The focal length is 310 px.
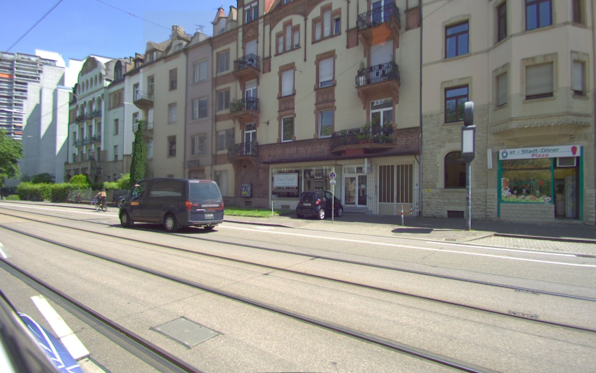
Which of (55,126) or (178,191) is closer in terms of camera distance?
(178,191)

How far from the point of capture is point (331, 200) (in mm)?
15267

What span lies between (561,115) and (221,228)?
14900 mm

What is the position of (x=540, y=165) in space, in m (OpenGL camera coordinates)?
(13.75, 1.10, -17.23)

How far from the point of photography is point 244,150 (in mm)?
26678

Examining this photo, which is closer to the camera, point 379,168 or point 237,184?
point 237,184

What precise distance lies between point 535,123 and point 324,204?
1028 centimetres

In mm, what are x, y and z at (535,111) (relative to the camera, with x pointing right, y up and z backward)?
(10753, 3195, -13767)

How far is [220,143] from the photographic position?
2789 centimetres

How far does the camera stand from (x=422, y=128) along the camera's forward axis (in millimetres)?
17680

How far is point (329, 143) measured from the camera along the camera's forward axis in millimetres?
21343

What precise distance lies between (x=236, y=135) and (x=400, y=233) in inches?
735

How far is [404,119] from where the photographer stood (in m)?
18.3

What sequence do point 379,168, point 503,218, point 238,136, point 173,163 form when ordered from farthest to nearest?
point 173,163, point 238,136, point 379,168, point 503,218

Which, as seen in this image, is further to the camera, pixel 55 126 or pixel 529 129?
pixel 55 126

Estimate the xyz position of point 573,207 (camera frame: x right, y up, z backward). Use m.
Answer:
(13.45, -1.02, -14.86)

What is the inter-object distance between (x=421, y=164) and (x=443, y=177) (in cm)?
136

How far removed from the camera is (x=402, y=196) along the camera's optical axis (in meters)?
18.6

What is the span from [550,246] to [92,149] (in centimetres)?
5066

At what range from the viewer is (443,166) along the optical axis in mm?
17008

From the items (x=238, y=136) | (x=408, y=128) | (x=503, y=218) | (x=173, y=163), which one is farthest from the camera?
(x=173, y=163)

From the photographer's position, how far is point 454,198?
16569 mm

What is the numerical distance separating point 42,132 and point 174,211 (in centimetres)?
6774
